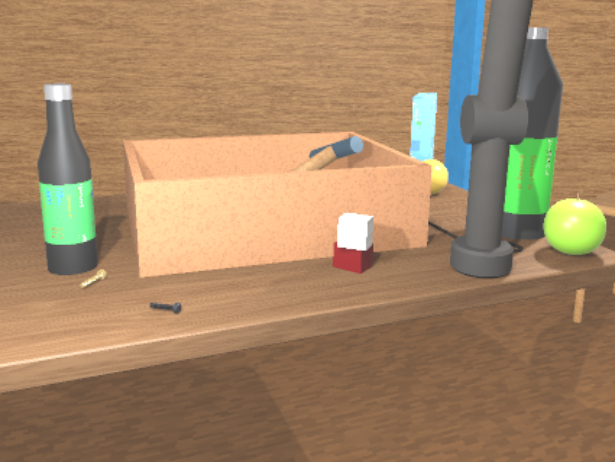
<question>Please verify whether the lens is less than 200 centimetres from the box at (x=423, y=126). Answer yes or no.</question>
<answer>yes</answer>
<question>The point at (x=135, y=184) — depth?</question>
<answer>The z-distance from the camera to the point at (x=135, y=184) is 76.7 centimetres.</answer>
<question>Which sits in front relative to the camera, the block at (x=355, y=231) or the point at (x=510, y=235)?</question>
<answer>Of the block at (x=355, y=231) and the point at (x=510, y=235), the one in front from the camera's view is the block at (x=355, y=231).</answer>
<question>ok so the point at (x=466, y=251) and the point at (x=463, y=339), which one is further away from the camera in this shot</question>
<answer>Depth comparison of the point at (x=466, y=251) and the point at (x=463, y=339): the farther is the point at (x=463, y=339).</answer>
